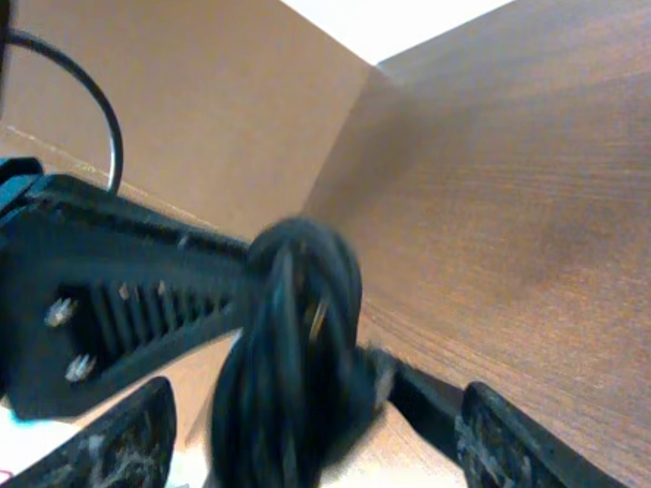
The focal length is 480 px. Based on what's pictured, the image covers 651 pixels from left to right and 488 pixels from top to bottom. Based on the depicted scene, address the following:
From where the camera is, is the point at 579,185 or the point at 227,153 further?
the point at 227,153

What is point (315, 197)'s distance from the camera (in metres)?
0.883

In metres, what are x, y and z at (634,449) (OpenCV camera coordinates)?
(0.163, 0.108, 0.252)

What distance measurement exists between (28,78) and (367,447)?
71.1cm

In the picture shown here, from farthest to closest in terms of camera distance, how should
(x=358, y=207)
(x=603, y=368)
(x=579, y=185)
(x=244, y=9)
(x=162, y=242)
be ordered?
(x=244, y=9)
(x=358, y=207)
(x=579, y=185)
(x=603, y=368)
(x=162, y=242)

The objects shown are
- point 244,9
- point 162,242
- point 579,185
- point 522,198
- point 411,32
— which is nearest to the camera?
point 162,242

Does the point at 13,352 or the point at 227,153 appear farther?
the point at 227,153

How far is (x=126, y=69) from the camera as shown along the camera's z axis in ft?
2.486

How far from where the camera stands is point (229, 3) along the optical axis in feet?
2.607

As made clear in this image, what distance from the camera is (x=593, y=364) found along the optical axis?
0.291 metres

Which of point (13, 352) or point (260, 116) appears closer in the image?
point (13, 352)

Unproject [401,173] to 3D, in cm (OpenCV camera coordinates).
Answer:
(10.0, -9.3, 62.8)

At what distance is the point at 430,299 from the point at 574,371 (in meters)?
0.170

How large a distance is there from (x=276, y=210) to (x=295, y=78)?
0.798 feet

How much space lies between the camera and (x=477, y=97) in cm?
54.7

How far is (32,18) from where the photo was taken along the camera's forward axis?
70.1 centimetres

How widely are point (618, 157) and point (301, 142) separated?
2.014 feet

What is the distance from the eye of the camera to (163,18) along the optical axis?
76.2 centimetres

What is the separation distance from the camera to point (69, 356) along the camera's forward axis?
13.6 cm

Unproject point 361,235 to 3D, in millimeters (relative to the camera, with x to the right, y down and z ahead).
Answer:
(49, -12, 648)

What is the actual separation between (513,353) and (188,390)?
2.226 ft

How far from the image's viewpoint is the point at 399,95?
2.464 feet

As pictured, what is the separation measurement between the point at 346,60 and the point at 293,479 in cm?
87.5
